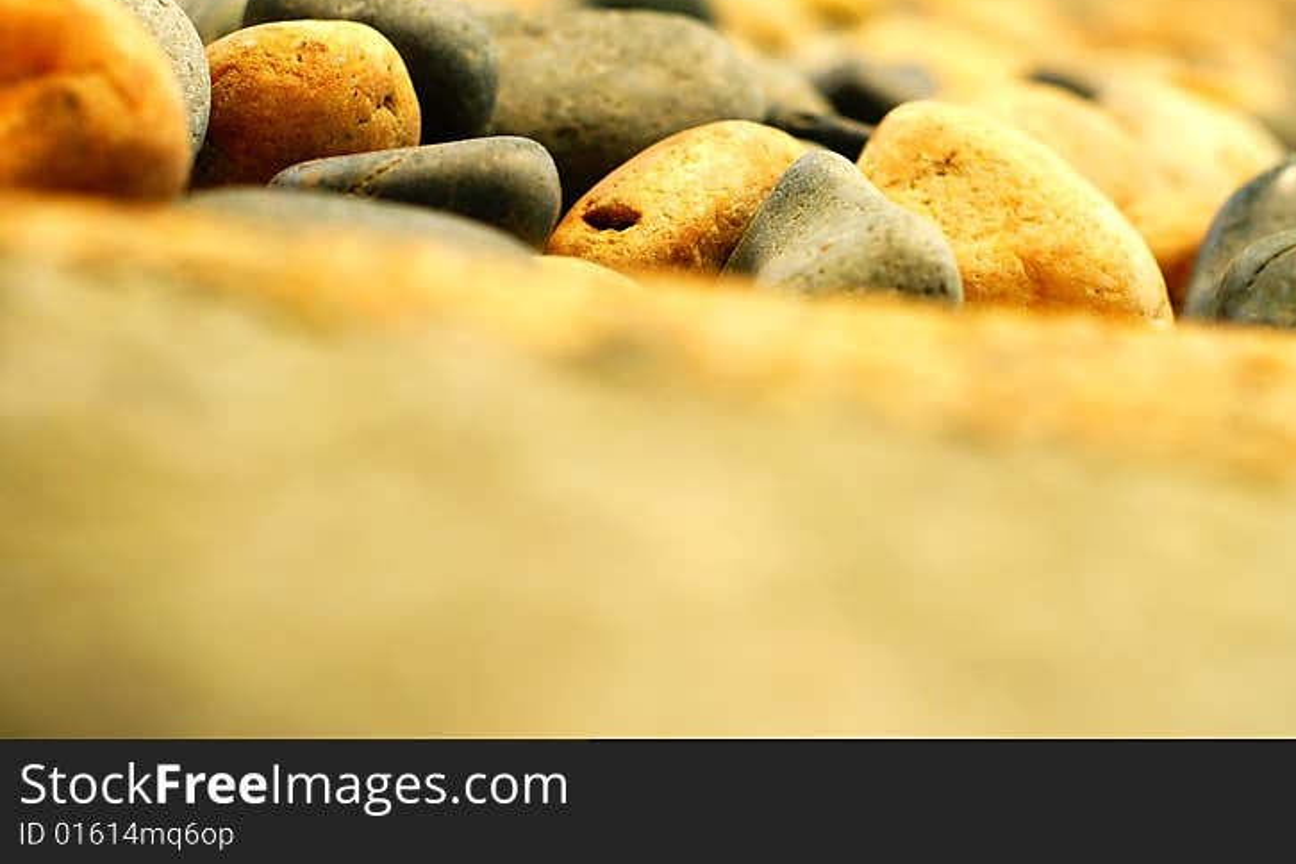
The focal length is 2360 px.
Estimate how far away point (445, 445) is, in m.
0.287
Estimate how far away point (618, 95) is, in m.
0.484
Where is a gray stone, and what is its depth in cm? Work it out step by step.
Position in the image: (352, 215)
Opposite edges: (184, 200), (531, 254)
Size in the image = √((531 - 184)² + (254 - 200)²) = 351 px
Actual size ≈ 5.5 cm
Distance from the camera = focal length × actual size / size in the image = 2360 × 5.5 / 351 = 37.0 cm
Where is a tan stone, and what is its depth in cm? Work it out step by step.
Position in the image: (1013, 215)
Opposite edges: (880, 125), (1170, 318)
Size in the image = √((1170 - 880)² + (318 - 125)²) = 348 px
Actual size ≈ 6.5 cm
Distance from the camera = focal length × actual size / size in the image = 2360 × 6.5 / 348 = 44.1 cm
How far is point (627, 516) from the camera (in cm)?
28.2
